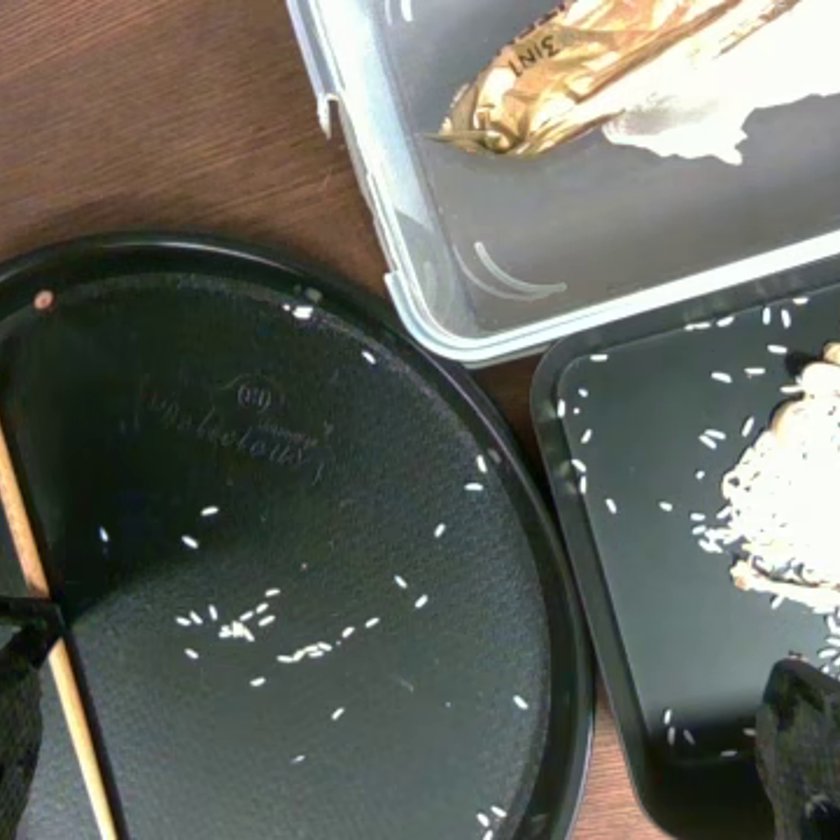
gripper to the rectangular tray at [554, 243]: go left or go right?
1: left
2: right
2
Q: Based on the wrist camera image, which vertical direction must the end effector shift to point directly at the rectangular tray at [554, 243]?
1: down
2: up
2
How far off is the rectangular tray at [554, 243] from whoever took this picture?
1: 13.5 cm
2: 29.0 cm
2
